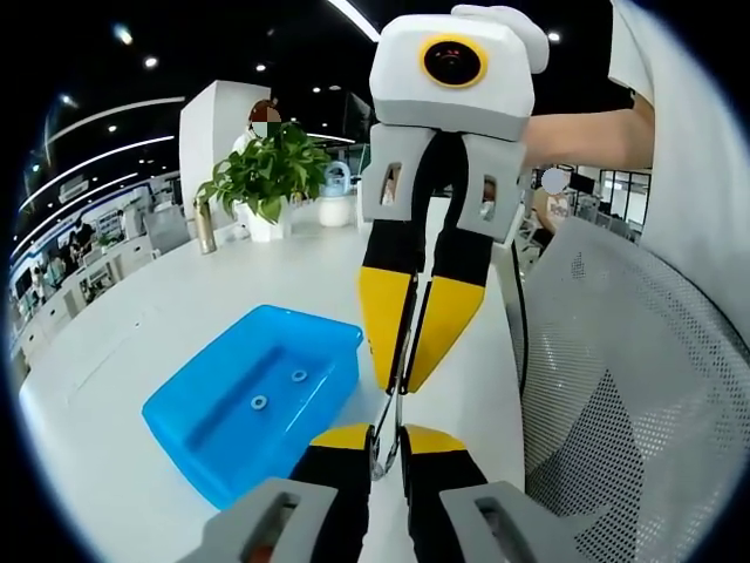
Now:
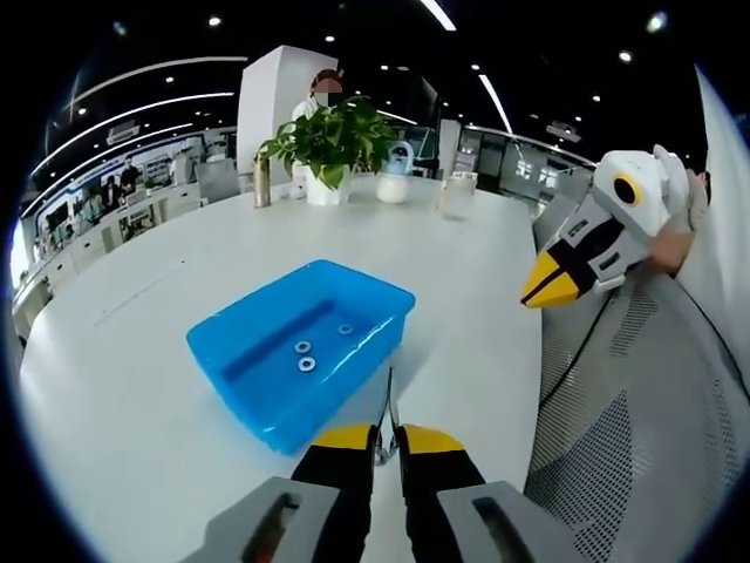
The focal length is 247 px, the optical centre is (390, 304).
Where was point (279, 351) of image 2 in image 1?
[237, 410]
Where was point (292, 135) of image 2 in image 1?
[226, 174]
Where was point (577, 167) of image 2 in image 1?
hidden
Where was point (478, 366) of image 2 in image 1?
[447, 386]
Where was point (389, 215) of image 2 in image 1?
[334, 240]
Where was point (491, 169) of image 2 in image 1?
hidden
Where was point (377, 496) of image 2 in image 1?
[367, 546]
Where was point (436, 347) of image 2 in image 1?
hidden
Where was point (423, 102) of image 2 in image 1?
[358, 119]
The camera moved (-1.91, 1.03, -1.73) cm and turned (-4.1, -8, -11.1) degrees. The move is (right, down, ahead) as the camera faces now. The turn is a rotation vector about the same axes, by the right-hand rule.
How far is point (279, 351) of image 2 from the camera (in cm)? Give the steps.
In image 1: (237, 410)
Lens distortion: too large to triangulate
Estimated depth ≈ 21.4 cm
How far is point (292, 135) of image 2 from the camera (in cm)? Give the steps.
In image 1: (226, 174)
Lens distortion: too large to triangulate
Estimated depth ≈ 52.1 cm
